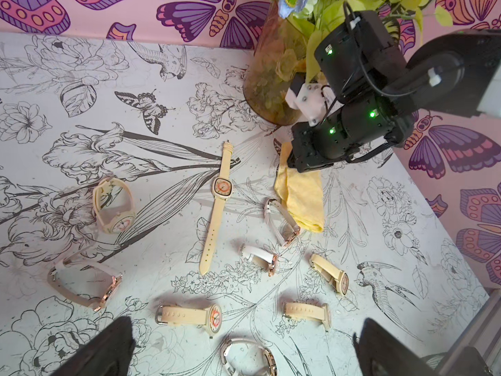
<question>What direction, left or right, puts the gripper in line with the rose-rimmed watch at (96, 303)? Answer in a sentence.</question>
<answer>Aligning the TCP with the rose-rimmed watch at (96, 303) requires a shift to the left.</answer>
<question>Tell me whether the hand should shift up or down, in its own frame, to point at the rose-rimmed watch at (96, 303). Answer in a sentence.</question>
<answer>In the gripper's frame, pointing straight at the rose-rimmed watch at (96, 303) requires the gripper to move down.</answer>
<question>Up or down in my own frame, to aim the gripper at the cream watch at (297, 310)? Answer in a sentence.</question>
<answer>In the gripper's own frame, the vertical direction toward the cream watch at (297, 310) is down.</answer>
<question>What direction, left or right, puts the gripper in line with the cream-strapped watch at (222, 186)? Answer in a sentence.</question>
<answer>Aligning the TCP with the cream-strapped watch at (222, 186) requires a shift to the left.</answer>
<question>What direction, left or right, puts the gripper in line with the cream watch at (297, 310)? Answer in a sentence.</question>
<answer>Aligning the TCP with the cream watch at (297, 310) requires a shift to the right.</answer>
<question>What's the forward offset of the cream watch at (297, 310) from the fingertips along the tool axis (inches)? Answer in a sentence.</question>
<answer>In the pointing direction, the distance still to close between the jaws and the cream watch at (297, 310) is 5.8 inches.</answer>
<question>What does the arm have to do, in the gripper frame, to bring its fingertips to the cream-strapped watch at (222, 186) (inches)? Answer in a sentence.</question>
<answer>The TCP reaches the cream-strapped watch at (222, 186) after a tool-frame translation of 1.6 inches to the left, 2.4 inches down and 11.0 inches forward.</answer>
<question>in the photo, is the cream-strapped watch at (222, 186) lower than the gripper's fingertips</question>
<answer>No.</answer>
